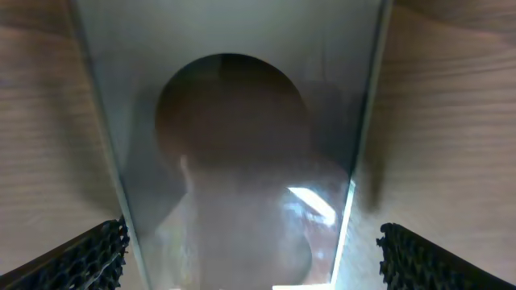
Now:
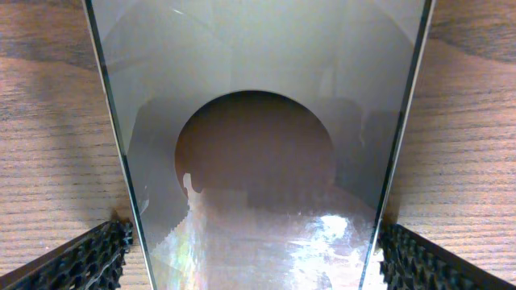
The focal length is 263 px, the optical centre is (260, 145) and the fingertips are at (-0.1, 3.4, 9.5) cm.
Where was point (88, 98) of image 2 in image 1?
[68, 67]
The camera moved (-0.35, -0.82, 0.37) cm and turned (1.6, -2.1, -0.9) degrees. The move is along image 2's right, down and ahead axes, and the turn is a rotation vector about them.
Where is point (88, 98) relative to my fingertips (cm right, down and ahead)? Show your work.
Match in image 1: (68, 67)
Lens distortion: small
Corrected for the turn = (68, 67) rotated by (-1.6, 2.1, 0.9) degrees = (85, 74)
Disparity in y = 74 - 98 = -24 px
Pixels from centre = 74 - 145 = -71 px
Depth = (focal length * move down - pixels from centre * move ahead) / disparity = (263 * (-0.82) - (-71) * 0.37) / (-24) = (-215.66 - (-26.27)) / (-24) = -189.39 / (-24) = 7.9 cm
Right of the camera = (x - centre x) * depth / focal length = (88 - 260) * 7.9 / 263 = -5.2 cm
Down from the camera = (y - centre y) * depth / focal length = (98 - 145) * 7.9 / 263 = -1.4 cm
From the fingertips = (right, down, depth) - fingertips = (-5.2, -1.4, 7.9) - (-0.1, 3.4, 9.5) = (-5.1, -4.8, -1.6) cm
Would closing now pinch that exact spot? no
